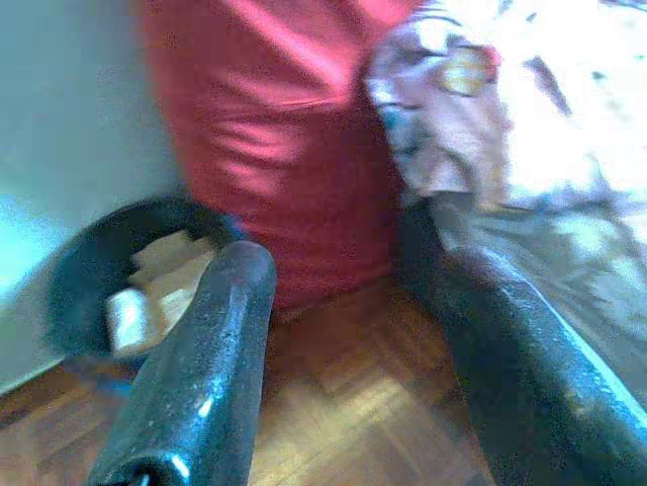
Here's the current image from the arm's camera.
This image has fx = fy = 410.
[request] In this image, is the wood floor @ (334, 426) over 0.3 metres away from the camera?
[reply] Yes.
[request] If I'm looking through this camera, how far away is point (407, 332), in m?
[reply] Point (407, 332) sits 0.823 metres from the camera.
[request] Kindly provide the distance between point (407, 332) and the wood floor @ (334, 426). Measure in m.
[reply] The distance separating point (407, 332) and the wood floor @ (334, 426) is roughly 0.232 metres.
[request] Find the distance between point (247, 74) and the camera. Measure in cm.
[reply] Relative to the camera, point (247, 74) sits at a depth of 49.3 centimetres.
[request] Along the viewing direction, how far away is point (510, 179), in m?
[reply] From where the picture was taken, point (510, 179) is about 0.463 metres away.
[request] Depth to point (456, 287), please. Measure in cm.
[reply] The range from the camera to point (456, 287) is 9.0 centimetres.
